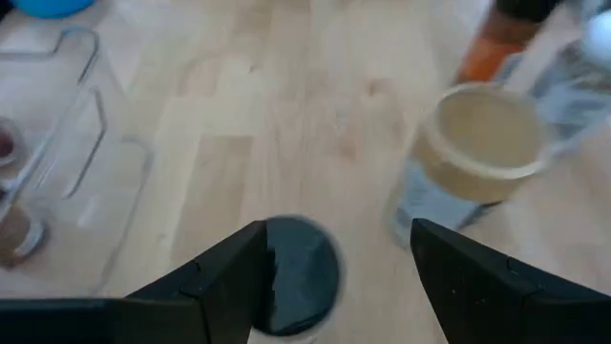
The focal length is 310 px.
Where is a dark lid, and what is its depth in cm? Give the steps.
Location: (301, 273)
Endpoints: (272, 274), (339, 283)
Size in pixels = √((339 - 272)² + (283 - 274)²) = 68 px
Real size ≈ 2.3 cm
Distance = focal length · real size / size in pixels = 310 · 2.3 / 68 = 10.5 cm
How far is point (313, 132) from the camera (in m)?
0.288
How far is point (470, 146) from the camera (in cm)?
15.9
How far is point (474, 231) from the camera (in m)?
0.234
